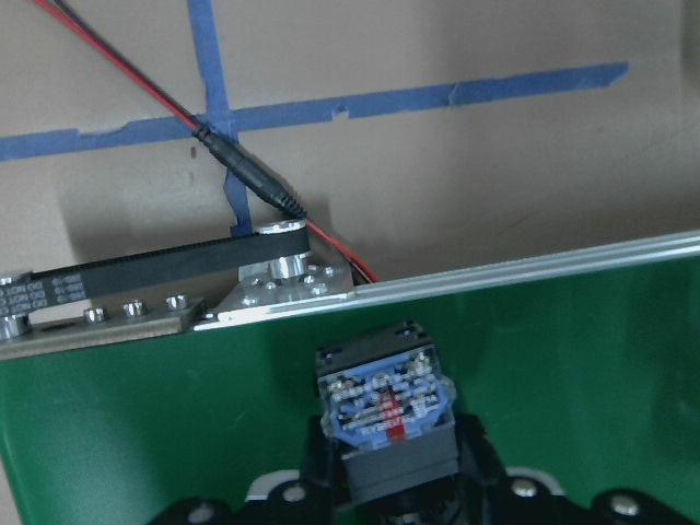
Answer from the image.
Comparing how far the surface at (x=3, y=241) and the surface at (x=412, y=506) are from the camera, the nearer is the surface at (x=412, y=506).
The range from the camera to the surface at (x=598, y=76) is 23.2 cm.
The depth of the surface at (x=287, y=175) is 23.3 cm.
Between the surface at (x=57, y=118) and the surface at (x=563, y=284), the greater distance from the camera belongs to the surface at (x=57, y=118).
The range from the camera to the surface at (x=151, y=357) is 16.9 cm.
